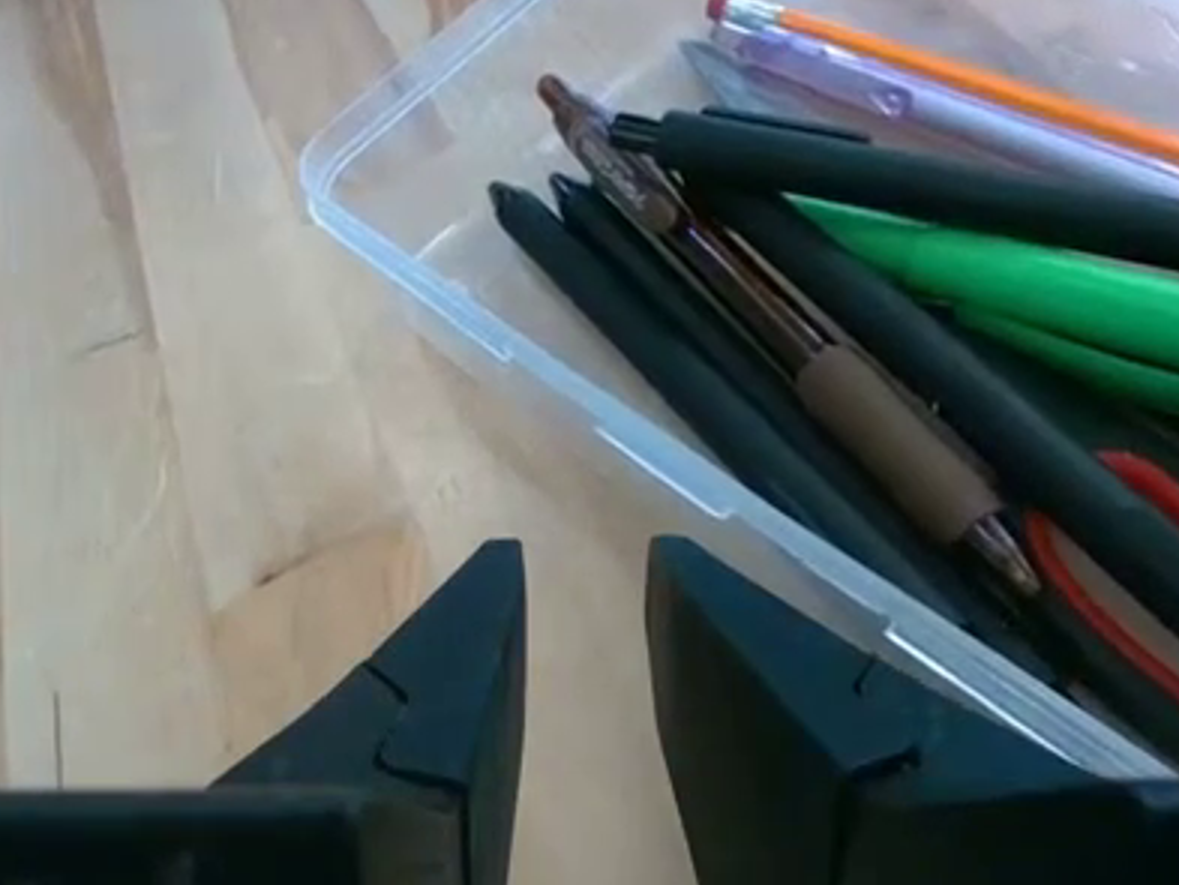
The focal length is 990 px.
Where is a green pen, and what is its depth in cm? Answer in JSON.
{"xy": [1057, 295], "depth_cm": 13.6}
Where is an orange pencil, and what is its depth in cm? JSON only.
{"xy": [1057, 106], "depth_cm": 17.2}
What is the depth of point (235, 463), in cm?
20.1
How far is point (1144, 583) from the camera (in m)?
0.116
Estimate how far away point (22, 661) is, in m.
0.190
